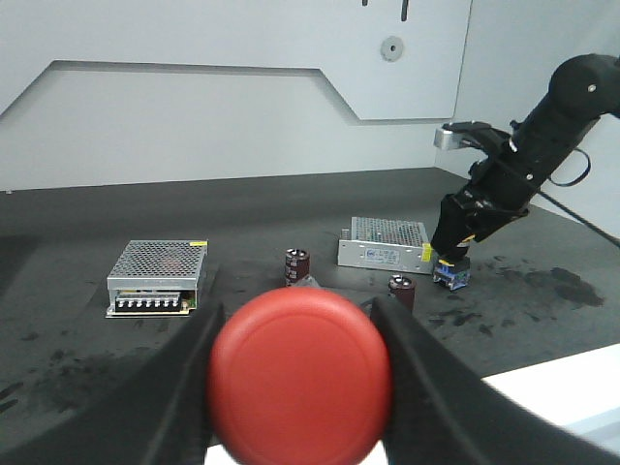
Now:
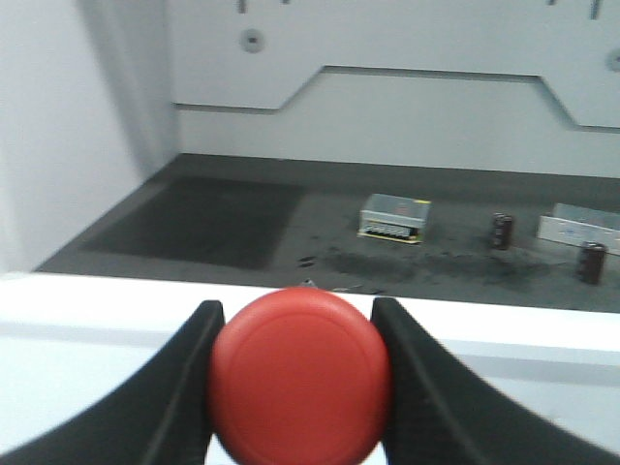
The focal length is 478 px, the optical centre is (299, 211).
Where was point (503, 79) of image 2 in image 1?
[280, 73]
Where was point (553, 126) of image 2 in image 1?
[337, 122]
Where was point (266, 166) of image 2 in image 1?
out of view
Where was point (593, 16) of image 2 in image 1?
[364, 3]
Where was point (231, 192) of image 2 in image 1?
out of view
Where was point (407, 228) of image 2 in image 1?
[175, 292]
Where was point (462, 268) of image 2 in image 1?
hidden
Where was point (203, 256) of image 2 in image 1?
out of view
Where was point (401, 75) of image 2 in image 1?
[161, 71]
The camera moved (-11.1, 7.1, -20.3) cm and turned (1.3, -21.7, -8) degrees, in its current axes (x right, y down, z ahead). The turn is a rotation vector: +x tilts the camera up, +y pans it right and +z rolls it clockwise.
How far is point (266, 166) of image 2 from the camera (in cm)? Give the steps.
Same point in image 1: out of view, so can't triangulate
Depth ≈ 115.7 cm
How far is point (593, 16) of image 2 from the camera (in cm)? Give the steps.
Same point in image 1: (364, 3)
Lens distortion: small
Corrected for the turn = (364, 3) rotated by (-1.3, 21.7, 8) degrees = (600, 12)
Shift in x = 600 − 593 = 7 px, too small to triangulate
Depth ≈ 108.2 cm
